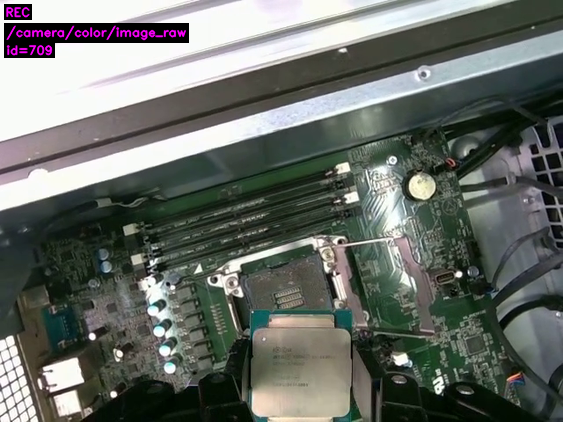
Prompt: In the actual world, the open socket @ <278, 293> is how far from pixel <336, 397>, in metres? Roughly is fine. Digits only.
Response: 0.10

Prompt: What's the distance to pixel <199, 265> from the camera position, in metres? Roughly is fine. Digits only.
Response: 0.25

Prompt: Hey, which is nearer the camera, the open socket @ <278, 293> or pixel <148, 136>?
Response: pixel <148, 136>

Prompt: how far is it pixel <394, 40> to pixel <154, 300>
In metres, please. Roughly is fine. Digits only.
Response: 0.22

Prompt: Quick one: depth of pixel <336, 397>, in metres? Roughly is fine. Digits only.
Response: 0.15

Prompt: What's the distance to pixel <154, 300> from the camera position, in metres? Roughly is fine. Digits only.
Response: 0.25

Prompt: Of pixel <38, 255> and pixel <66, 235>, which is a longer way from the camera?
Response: pixel <66, 235>

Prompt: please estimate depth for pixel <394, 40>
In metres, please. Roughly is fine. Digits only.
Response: 0.10

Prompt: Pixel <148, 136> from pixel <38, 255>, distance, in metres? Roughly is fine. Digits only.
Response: 0.16

